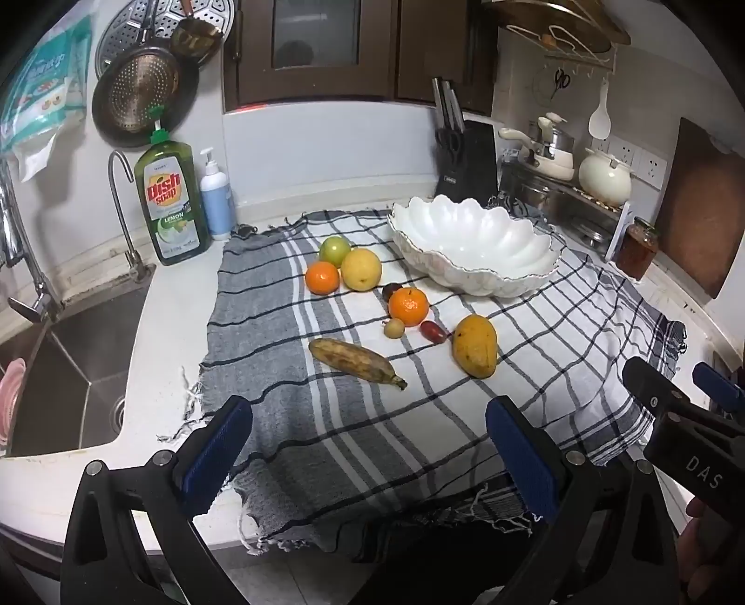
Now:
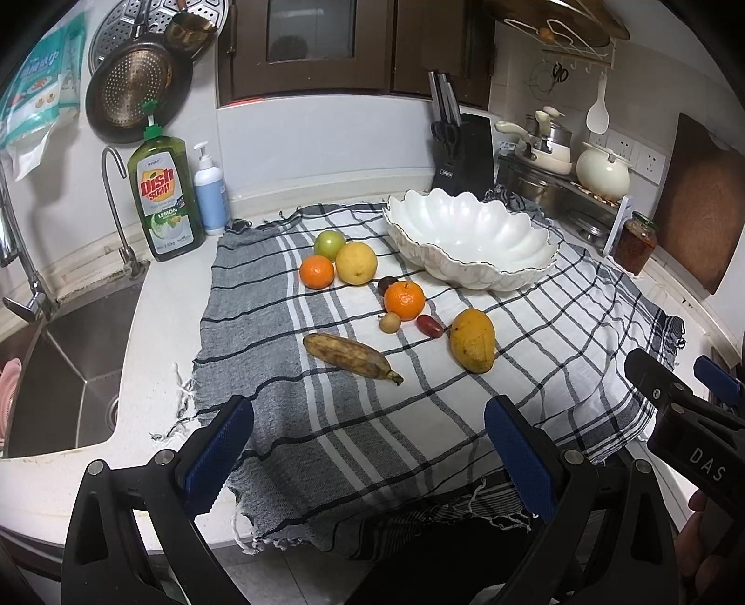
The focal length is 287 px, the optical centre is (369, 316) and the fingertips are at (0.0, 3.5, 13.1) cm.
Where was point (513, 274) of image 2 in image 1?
[516, 281]
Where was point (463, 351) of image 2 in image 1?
[465, 357]
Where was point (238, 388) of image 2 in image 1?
[244, 391]
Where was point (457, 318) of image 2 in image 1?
[461, 324]
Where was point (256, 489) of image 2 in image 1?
[262, 491]
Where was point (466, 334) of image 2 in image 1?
[469, 340]
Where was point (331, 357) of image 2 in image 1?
[336, 362]
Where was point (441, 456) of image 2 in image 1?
[444, 459]
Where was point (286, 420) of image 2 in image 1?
[292, 423]
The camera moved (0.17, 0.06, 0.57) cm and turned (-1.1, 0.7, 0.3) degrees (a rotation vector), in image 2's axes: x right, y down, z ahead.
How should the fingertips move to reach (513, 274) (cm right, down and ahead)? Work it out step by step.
Match in image 1: (516, 281)
Lens distortion: too large to triangulate
Estimated depth ≈ 31.2 cm
Right of the camera ≈ 17.4 cm
Down from the camera ≈ -5.0 cm
Offset = (right, down, depth) − fingertips = (17.4, -5.0, 31.2) − (0.0, 3.5, 13.1) = (17.4, -8.5, 18.1) cm
Between the fingers? no
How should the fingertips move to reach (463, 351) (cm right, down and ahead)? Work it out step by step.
Match in image 1: (465, 357)
Lens distortion: small
With the camera's turn undone = (465, 357) rotated by (1.1, -0.7, -0.3) degrees = (461, 351)
Shift in x = 461 − 463 = -2 px, too small to triangulate
Estimated depth ≈ 27.3 cm
Right of the camera ≈ 9.3 cm
Down from the camera ≈ 3.5 cm
Offset = (right, down, depth) − fingertips = (9.3, 3.5, 27.3) − (0.0, 3.5, 13.1) = (9.3, 0.0, 14.2) cm
Between the fingers? no
